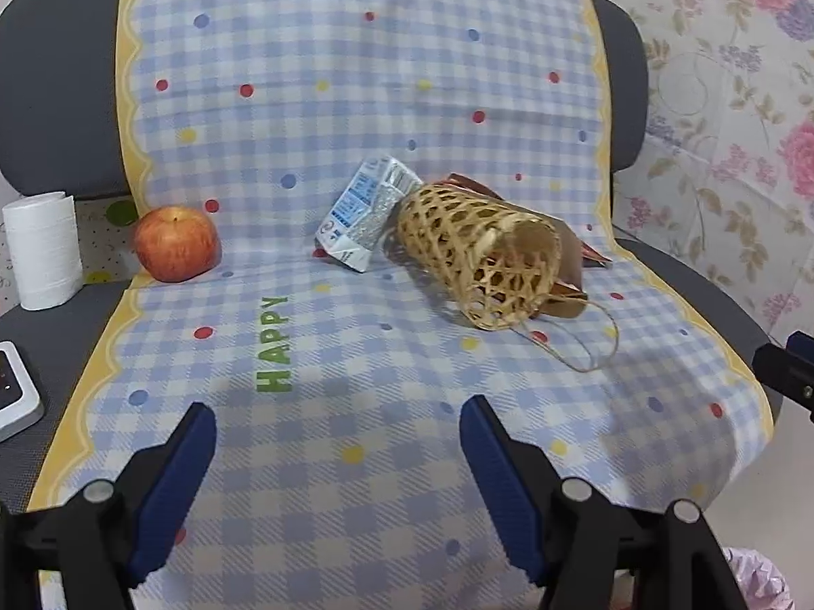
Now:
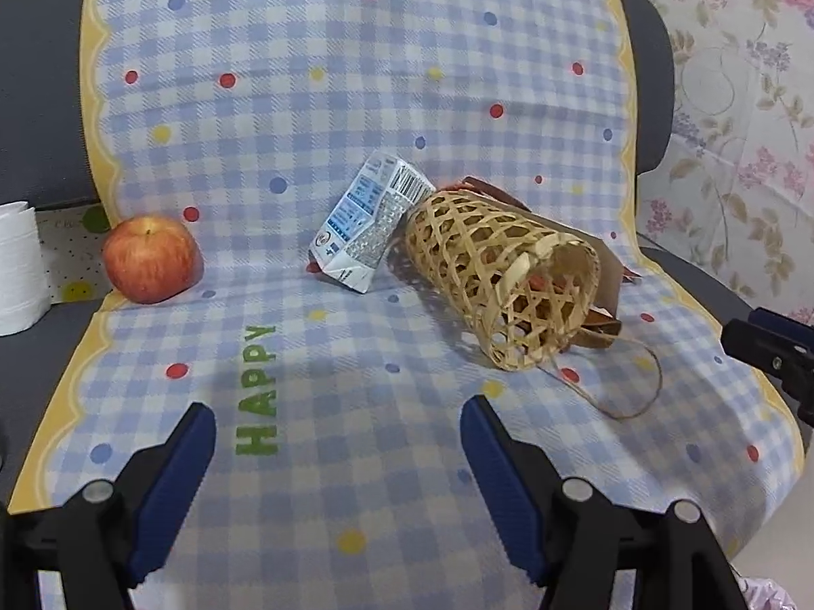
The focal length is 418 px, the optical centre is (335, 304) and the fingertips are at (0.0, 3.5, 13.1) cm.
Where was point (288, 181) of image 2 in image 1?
[297, 178]
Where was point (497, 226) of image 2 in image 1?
[471, 210]
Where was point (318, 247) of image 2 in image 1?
[323, 234]
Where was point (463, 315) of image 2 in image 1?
[447, 287]
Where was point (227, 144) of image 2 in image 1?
[245, 145]
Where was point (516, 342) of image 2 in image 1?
[492, 309]
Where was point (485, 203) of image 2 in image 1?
[464, 193]
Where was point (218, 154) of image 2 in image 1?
[237, 153]
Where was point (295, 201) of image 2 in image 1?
[303, 195]
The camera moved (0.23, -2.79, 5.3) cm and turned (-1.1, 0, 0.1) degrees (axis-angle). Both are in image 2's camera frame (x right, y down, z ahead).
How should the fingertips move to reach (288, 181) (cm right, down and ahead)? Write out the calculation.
In image 1: (297, 178)
Lens distortion: too large to triangulate
Depth by eye ≈ 34.3 cm
Right of the camera ≈ -4.0 cm
Down from the camera ≈ -10.5 cm
From the fingertips = (right, down, depth) - fingertips = (-4.0, -10.5, 34.3) - (0.0, 3.5, 13.1) = (-4.0, -14.0, 21.2) cm
Is that point where the fingertips would close? no
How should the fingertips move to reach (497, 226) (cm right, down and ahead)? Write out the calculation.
In image 1: (471, 210)
Lens distortion: small
With the camera's turn undone = (471, 210) rotated by (1.1, 0, -0.1) degrees = (471, 201)
Shift in x = 471 - 497 = -26 px
Pixels from centre = 471 - 335 = 136 px
Depth = (focal length * move right - pixels from centre * move ahead) / shift = (418 * 0.23 - 136 * 5.3) / (-26) = (96.14 - 720.8) / (-26) = -624.66 / (-26) = 24.0 cm
Right of the camera ≈ 9.9 cm
Down from the camera ≈ -4.8 cm
From the fingertips = (right, down, depth) - fingertips = (9.9, -4.8, 24.0) - (0.0, 3.5, 13.1) = (9.9, -8.3, 10.9) cm
Is that point where the fingertips would close? no
